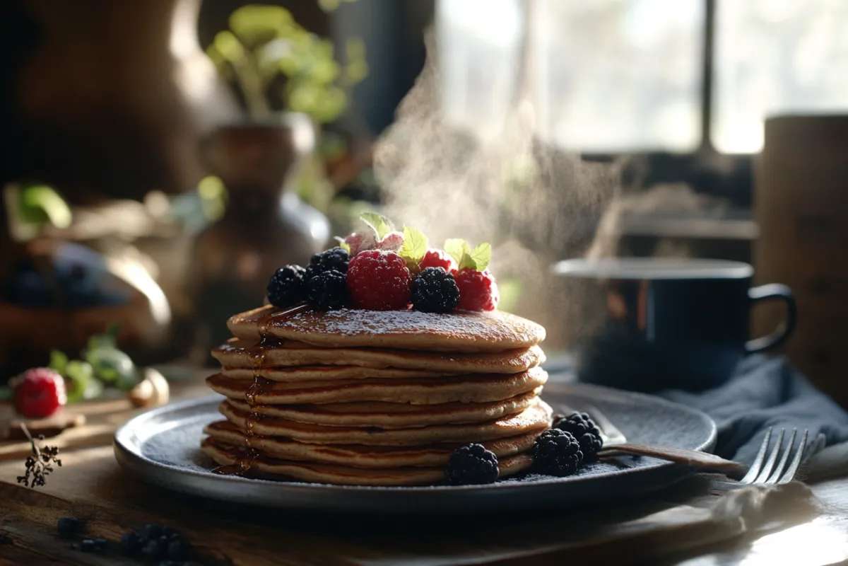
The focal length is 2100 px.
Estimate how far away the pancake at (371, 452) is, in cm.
78.8
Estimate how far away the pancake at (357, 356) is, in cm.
79.5
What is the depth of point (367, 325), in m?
0.80
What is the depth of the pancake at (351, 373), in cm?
79.3
